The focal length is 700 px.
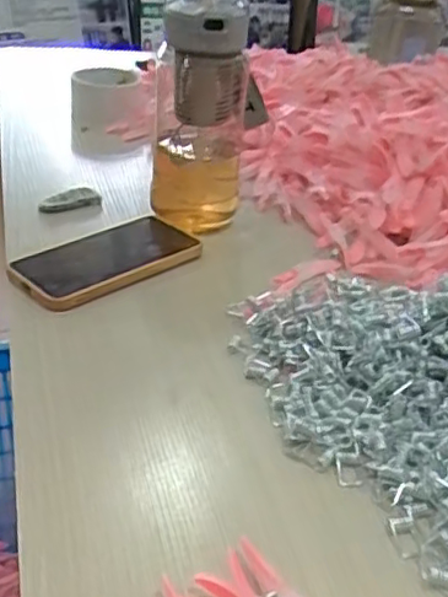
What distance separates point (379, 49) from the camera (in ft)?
4.324

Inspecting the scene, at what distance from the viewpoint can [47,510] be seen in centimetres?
37.1

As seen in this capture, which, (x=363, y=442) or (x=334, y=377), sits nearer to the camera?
(x=363, y=442)

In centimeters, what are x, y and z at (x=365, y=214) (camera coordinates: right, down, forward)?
(13.0, -7.7, 66.0)

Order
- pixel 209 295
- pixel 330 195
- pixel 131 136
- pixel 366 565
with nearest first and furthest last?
pixel 366 565, pixel 209 295, pixel 330 195, pixel 131 136

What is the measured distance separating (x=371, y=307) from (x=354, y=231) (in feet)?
0.552

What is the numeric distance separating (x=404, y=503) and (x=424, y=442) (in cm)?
4.4

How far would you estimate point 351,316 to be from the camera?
49.6cm

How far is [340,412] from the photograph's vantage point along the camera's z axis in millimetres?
441

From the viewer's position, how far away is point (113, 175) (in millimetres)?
843

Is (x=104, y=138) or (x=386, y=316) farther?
(x=104, y=138)

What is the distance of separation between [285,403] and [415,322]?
10.7cm

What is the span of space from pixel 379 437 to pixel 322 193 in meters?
0.328

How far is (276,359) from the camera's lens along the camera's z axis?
0.487 metres

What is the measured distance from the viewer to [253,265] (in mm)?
622

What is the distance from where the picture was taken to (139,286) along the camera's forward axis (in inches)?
22.47

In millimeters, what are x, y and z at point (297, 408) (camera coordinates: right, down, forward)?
(47, 70, 446)

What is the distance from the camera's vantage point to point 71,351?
0.507m

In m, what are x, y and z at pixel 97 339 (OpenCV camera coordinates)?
(-0.094, 0.031, 0.521)

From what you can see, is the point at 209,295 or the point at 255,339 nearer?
the point at 255,339

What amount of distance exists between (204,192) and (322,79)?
35.7 cm

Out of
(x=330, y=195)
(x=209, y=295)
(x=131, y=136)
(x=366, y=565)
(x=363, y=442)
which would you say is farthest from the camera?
(x=131, y=136)

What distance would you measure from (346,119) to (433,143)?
89 mm
